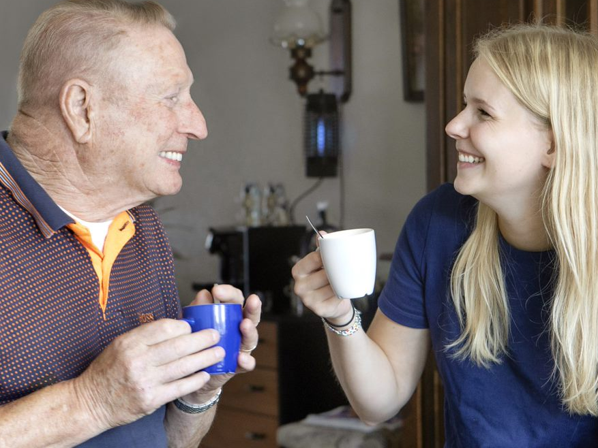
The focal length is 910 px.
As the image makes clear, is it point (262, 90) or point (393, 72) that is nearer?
point (393, 72)

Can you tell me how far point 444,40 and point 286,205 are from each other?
1.50 m

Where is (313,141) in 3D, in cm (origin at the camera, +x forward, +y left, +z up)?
(378, -6, 35)

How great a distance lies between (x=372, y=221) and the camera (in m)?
3.73

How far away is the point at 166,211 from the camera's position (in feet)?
15.9

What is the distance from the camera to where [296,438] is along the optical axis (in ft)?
9.96

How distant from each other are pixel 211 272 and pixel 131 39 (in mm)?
3391

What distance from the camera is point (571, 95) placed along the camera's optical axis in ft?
4.44

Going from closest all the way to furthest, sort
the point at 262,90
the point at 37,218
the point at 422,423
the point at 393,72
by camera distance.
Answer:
the point at 37,218 < the point at 422,423 < the point at 393,72 < the point at 262,90

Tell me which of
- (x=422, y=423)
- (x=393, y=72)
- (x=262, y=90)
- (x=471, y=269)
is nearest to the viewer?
(x=471, y=269)

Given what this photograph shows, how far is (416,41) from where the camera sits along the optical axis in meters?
3.41

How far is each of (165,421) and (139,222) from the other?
318 mm

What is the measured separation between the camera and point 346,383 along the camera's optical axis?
4.98 ft

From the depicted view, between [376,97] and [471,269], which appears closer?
[471,269]

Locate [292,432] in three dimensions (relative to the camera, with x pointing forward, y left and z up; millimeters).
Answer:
(3070, 21, -698)

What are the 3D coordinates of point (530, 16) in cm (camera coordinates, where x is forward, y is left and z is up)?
(245, -63, 56)

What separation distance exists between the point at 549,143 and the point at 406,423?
1587 mm

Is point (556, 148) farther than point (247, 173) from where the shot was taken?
No

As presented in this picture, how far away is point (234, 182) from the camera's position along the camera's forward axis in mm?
4432

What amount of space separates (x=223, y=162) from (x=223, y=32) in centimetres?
64

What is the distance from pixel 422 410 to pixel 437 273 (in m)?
1.29

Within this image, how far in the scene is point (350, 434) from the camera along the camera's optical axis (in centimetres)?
294

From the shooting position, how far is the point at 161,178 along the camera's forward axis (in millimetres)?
1269
